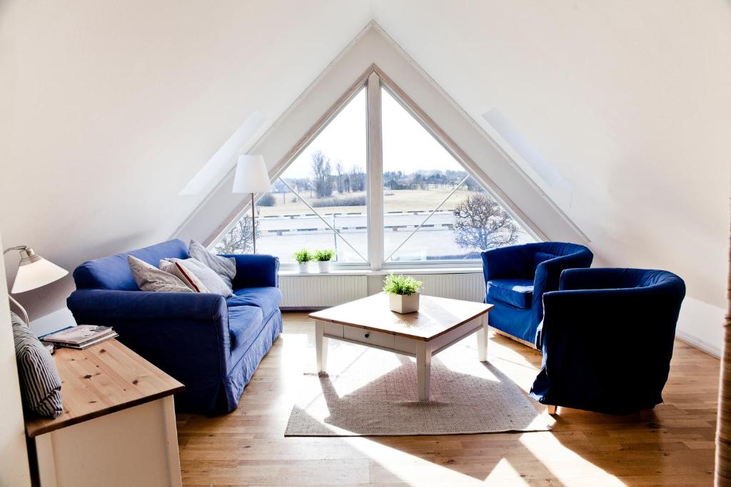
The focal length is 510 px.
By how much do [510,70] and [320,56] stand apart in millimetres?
1884

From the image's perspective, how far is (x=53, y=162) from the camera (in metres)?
2.41

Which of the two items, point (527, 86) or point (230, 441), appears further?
point (527, 86)

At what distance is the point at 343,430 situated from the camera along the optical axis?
9.37ft

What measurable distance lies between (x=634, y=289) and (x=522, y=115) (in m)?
1.80

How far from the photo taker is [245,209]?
208 inches

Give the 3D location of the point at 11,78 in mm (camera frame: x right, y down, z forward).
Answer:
(-1230, -575, 1785)

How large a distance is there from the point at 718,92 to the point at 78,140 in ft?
9.08

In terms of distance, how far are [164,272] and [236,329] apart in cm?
66

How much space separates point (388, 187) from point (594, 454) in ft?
11.1

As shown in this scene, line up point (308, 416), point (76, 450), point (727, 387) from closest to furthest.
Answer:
point (727, 387), point (76, 450), point (308, 416)

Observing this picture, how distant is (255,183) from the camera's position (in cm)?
457

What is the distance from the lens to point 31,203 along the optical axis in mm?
2543

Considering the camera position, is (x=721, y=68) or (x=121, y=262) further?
(x=121, y=262)

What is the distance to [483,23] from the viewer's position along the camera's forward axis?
3.19m

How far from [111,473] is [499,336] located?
3.27 m

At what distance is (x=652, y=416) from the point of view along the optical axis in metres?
2.94

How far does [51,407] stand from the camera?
5.75 feet

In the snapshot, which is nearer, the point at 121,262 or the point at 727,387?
the point at 727,387

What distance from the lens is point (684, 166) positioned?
2.66 metres

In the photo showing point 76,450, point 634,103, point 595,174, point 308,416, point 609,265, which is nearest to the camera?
point 76,450

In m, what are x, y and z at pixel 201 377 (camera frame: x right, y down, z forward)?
(-0.96, 0.78, 3.01)

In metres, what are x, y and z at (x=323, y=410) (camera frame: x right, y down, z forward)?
(-0.25, 1.00, 3.09)
